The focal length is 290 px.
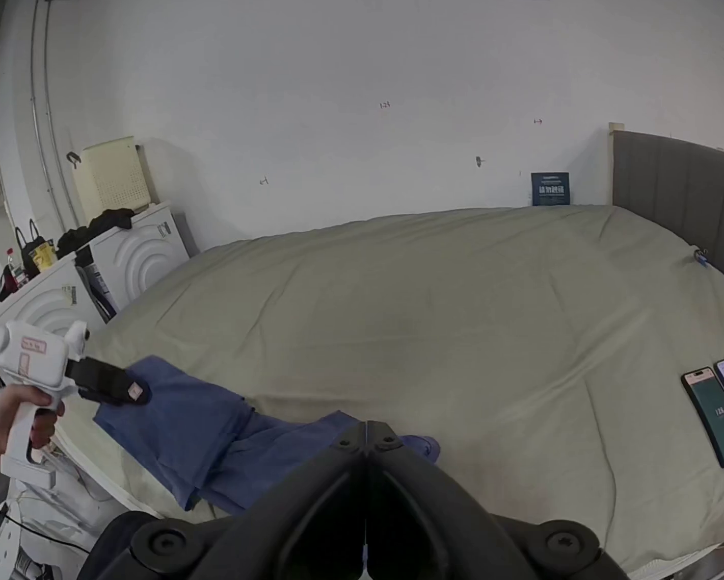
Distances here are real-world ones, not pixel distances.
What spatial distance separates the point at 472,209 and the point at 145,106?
190.4 centimetres

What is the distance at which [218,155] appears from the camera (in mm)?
1278

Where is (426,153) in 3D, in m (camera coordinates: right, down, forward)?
(0.261, -0.556, 1.079)

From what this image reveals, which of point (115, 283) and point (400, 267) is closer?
point (400, 267)

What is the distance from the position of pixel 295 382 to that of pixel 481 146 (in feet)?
3.58

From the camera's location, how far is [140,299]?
99.1 centimetres

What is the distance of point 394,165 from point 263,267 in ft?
2.21

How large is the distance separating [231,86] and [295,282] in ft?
3.63

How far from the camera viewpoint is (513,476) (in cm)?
23.5

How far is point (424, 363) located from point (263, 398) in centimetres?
25.6

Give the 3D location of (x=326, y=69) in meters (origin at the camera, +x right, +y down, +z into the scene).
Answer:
(-0.148, -0.920, 0.979)

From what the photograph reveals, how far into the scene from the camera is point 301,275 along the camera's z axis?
2.608 feet

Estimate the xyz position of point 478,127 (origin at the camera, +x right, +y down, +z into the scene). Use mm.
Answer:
(455, -646, 974)

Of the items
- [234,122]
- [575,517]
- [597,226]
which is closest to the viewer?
[575,517]

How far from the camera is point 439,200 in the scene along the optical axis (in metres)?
1.16

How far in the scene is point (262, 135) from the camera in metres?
1.18

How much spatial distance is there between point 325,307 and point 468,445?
411 millimetres

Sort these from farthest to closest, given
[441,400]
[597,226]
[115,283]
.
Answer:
[115,283], [597,226], [441,400]

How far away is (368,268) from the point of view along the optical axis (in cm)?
74.3

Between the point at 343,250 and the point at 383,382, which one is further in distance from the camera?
the point at 343,250

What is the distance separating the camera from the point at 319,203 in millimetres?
1298

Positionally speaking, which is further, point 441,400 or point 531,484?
point 441,400

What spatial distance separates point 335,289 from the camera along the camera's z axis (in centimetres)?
67.5
